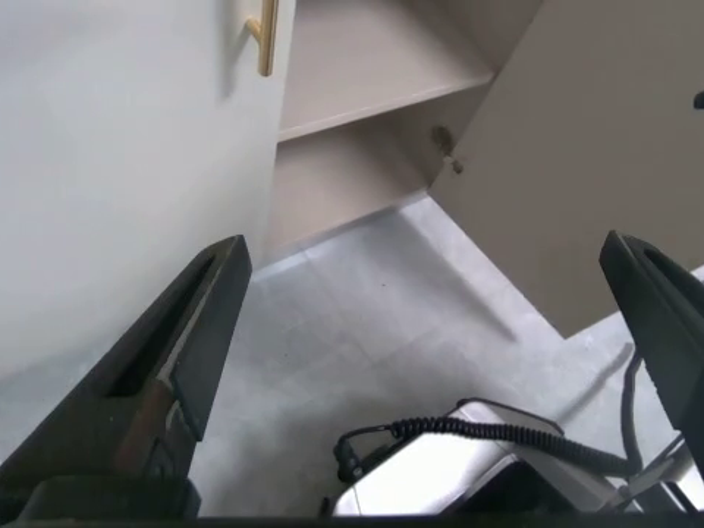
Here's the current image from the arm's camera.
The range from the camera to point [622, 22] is 0.554 metres.
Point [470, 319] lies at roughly 1.016 metres from the camera.
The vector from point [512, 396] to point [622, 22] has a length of 0.711 metres.
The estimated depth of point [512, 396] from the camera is 0.974 metres.
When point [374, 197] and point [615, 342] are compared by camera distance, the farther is point [615, 342].
